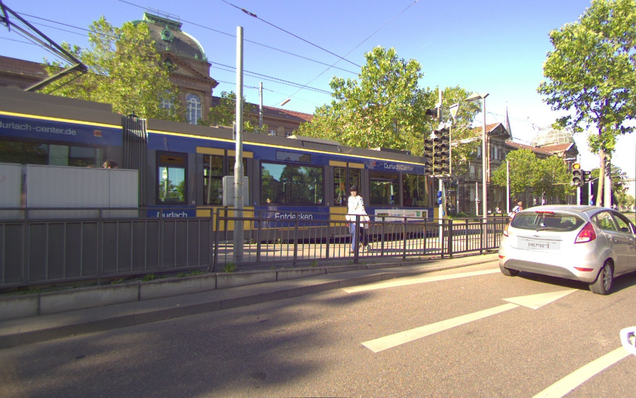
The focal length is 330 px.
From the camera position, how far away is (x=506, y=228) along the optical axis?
629 centimetres

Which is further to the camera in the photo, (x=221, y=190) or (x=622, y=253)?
(x=622, y=253)

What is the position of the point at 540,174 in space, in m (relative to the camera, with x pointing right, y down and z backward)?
(48.50, -5.61, -71.88)

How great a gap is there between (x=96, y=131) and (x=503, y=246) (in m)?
8.80

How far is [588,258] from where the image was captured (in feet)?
17.3

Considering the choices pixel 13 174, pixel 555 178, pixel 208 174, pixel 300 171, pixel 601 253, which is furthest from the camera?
pixel 555 178

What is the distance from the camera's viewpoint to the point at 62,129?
681 cm

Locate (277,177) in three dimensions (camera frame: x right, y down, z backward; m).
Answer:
(-1.62, -0.87, -12.45)

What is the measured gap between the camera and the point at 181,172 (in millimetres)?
8106

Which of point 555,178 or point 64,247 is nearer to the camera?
point 64,247

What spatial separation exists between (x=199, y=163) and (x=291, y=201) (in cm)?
343

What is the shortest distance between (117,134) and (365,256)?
6.21 meters

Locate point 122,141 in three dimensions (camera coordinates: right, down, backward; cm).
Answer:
(-453, -132, -747)

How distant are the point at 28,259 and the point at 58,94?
16.4 ft

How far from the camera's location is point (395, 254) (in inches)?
299

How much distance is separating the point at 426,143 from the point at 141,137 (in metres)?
9.38

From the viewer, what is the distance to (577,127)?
18.2 metres

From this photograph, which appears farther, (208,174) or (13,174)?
(208,174)

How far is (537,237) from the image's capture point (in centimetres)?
591

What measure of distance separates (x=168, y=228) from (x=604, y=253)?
23.0 feet

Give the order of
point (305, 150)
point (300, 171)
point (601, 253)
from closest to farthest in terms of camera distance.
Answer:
point (601, 253)
point (305, 150)
point (300, 171)

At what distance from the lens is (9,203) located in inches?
146

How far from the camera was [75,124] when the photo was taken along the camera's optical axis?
22.7ft
